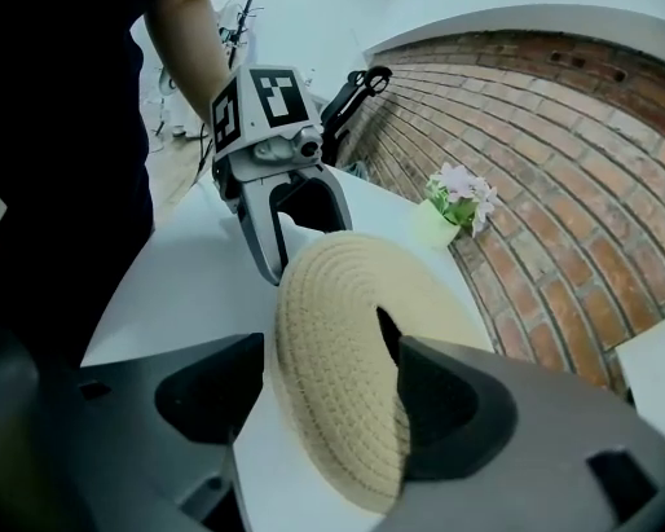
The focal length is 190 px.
How far back from the lens is pixel x=298, y=154?
a) 0.027 m
b) 0.050 m
c) 0.091 m
d) 0.167 m
d) 0.167 m
How far back from the lens is pixel x=174, y=163?
a) 1.275 m
b) 0.708 m
c) 0.393 m
d) 0.218 m
a) 1.275 m
How far back from the lens is pixel x=365, y=144?
a) 1.249 m
b) 1.999 m
c) 3.200 m
a) 1.249 m
How far back from the lens is pixel x=474, y=114?
a) 0.454 m
b) 0.713 m
a) 0.454 m
How far back from the lens is pixel x=353, y=79?
a) 0.734 m
b) 1.329 m
b) 1.329 m
How far back from the lens is pixel x=479, y=197?
a) 0.364 m
b) 0.230 m
a) 0.364 m
